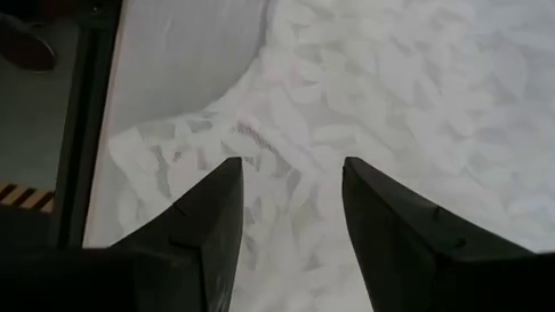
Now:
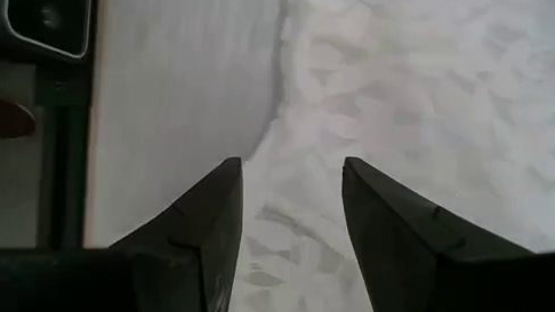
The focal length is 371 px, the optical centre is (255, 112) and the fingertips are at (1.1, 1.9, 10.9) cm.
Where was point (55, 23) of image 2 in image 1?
out of view
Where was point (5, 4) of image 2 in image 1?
out of view
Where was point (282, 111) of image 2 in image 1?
[262, 52]
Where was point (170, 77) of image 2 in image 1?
[181, 16]
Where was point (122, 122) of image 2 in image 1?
[140, 48]
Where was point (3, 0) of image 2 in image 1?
out of view
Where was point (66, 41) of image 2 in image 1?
out of view
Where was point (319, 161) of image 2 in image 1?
[285, 94]
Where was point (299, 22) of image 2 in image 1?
out of view
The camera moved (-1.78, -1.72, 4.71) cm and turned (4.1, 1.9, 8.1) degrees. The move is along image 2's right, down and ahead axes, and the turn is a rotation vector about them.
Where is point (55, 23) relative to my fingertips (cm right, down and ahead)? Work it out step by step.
Same point in image 1: out of view, so can't triangulate
Estimated depth ≈ 13.9 cm
Right of the camera = (x - centre x) * depth / focal length = (55 - 255) * 13.9 / 371 = -7.5 cm
Down from the camera = (y - centre y) * depth / focal length = (23 - 112) * 13.9 / 371 = -3.3 cm
From the fingertips = (right, down, depth) - fingertips = (-7.5, -3.3, 13.9) - (1.1, 1.9, 10.9) = (-8.6, -5.2, 3.0) cm
Between the fingers? no
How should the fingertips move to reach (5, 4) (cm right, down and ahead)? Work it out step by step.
Same point in image 1: out of view, so can't triangulate
Estimated depth ≈ 11.6 cm
Right of the camera = (x - centre x) * depth / focal length = (5 - 255) * 11.6 / 371 = -7.8 cm
Down from the camera = (y - centre y) * depth / focal length = (4 - 112) * 11.6 / 371 = -3.4 cm
From the fingertips = (right, down, depth) - fingertips = (-7.8, -3.4, 11.6) - (1.1, 1.9, 10.9) = (-8.9, -5.3, 0.7) cm
Between the fingers? no
